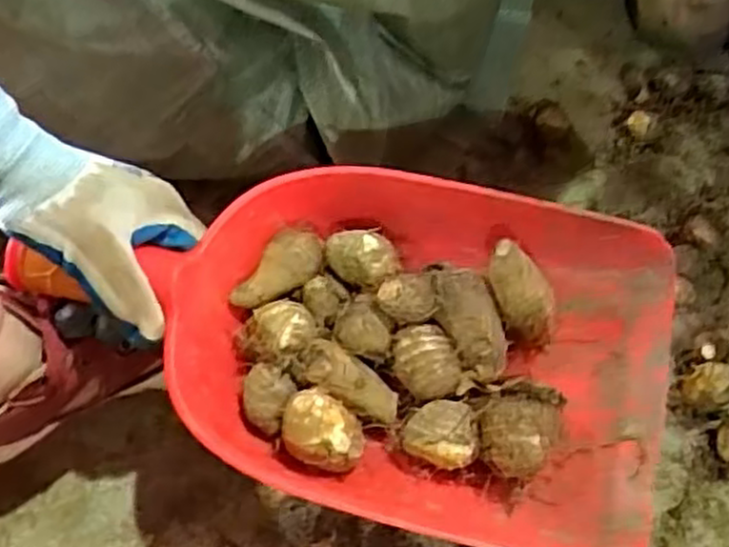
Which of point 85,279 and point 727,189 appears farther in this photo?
point 727,189

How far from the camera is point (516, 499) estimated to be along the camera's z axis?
0.363 meters

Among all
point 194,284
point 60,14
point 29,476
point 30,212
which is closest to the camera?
point 30,212

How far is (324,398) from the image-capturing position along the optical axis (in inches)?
14.61

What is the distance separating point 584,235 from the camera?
0.388 m

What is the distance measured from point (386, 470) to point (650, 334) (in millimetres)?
149

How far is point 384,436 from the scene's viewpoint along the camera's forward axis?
1.270 ft

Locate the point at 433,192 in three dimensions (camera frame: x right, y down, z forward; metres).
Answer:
(0.037, -0.043, 0.404)

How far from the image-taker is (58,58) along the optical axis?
17.54 inches

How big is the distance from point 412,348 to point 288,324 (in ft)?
0.213

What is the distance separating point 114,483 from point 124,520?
0.023 m

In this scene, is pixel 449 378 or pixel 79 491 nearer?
pixel 449 378

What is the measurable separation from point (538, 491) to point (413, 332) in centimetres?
9.8

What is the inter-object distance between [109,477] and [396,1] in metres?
0.338

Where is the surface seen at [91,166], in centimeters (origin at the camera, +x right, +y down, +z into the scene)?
(-13.6, -5.3, 37.6)

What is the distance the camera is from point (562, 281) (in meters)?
0.405

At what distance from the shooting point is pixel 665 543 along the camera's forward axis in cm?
44.1

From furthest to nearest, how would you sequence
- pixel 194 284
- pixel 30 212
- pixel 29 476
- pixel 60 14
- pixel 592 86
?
pixel 592 86 > pixel 29 476 > pixel 60 14 > pixel 194 284 > pixel 30 212

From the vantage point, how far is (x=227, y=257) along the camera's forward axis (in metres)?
0.408

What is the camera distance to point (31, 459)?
0.483m

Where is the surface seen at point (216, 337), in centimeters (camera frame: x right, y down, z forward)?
(-8.0, 3.5, 40.8)

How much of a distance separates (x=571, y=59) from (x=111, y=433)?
1.409 ft
